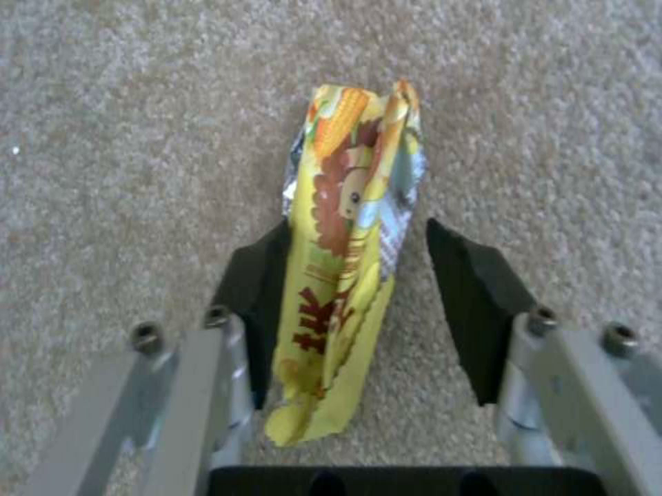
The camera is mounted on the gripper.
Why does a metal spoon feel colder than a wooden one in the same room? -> Metal conducts heat away from your hand faster than wood does.
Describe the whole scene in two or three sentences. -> A crumpled, mostly yellow wrapper with colorful printing lies on a beige-grey carpet. Two gripper fingers with black tips and grey metal links reach in from the bottom of the view, one on each side of it.
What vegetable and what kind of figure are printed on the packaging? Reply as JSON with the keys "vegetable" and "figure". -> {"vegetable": "corn", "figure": "cartoon character"}
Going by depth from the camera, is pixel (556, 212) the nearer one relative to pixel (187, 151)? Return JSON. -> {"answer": true}
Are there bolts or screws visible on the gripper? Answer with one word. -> Yes
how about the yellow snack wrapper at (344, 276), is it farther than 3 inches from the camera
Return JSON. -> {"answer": true}
